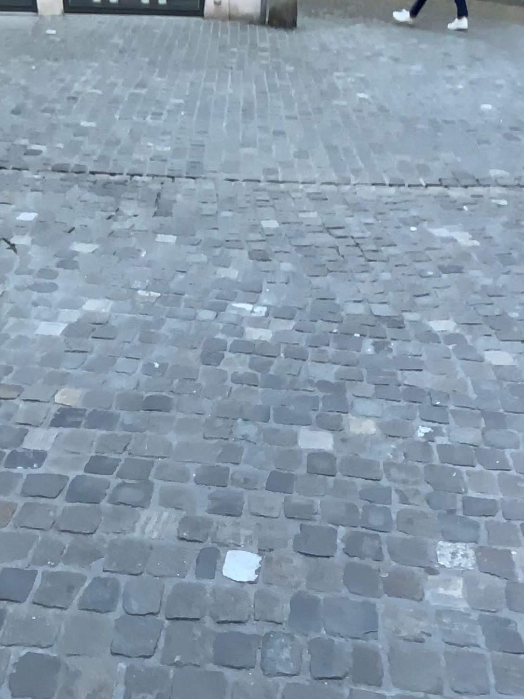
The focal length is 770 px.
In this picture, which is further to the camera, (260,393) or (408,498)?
(260,393)

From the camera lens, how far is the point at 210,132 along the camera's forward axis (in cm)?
493

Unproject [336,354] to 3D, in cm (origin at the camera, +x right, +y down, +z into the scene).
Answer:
(25, 1, 261)

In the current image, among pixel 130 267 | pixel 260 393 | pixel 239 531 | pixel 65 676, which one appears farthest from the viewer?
pixel 130 267

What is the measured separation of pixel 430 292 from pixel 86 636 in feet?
6.48

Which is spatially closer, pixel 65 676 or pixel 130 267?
pixel 65 676

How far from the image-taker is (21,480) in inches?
77.1

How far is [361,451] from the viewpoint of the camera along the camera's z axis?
2153mm

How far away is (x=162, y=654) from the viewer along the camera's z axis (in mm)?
1540

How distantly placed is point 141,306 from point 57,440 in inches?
32.7

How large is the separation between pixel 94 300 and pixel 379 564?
5.07 feet

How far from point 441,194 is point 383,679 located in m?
3.04

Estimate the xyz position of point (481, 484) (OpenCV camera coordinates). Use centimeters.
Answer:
(57, 35, 205)

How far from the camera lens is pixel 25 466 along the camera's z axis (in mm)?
2008

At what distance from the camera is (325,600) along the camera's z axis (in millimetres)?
1678

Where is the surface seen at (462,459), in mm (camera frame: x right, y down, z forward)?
(548, 298, 2148)

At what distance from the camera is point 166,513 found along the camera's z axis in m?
1.89

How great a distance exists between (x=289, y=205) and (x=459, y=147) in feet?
5.05

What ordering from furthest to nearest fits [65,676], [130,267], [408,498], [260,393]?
1. [130,267]
2. [260,393]
3. [408,498]
4. [65,676]

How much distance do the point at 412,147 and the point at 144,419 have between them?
3189mm

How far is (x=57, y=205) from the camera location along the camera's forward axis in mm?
3697

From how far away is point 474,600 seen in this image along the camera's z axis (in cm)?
171

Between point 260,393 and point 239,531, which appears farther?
point 260,393
